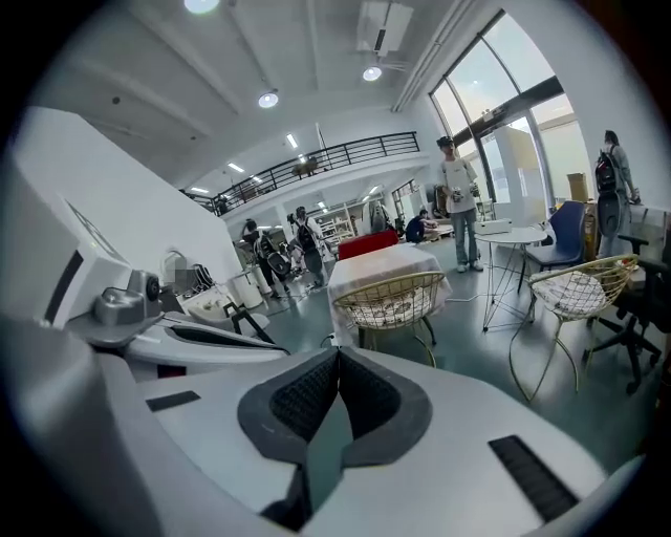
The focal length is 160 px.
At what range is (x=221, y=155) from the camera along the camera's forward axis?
12.313ft

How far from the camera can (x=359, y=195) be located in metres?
5.55

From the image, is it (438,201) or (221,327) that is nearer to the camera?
(221,327)

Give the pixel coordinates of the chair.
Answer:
[389, 303]

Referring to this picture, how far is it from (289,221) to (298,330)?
4.11 m

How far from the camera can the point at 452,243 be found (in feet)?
9.83

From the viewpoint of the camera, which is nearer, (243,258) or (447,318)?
(447,318)

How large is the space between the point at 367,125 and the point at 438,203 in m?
3.43

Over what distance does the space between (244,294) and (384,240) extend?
2842 mm

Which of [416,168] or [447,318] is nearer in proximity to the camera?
[447,318]

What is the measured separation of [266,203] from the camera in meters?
4.76

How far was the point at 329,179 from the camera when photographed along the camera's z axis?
14.758 ft

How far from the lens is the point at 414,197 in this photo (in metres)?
5.09

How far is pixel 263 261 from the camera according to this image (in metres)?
3.27

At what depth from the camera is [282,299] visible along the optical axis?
9.859ft

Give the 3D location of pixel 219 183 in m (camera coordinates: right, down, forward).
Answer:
(-4.190, -3.020, 4.410)

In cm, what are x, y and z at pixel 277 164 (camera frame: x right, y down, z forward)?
(-206.7, -353.9, 459.9)

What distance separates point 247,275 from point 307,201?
3.38 metres
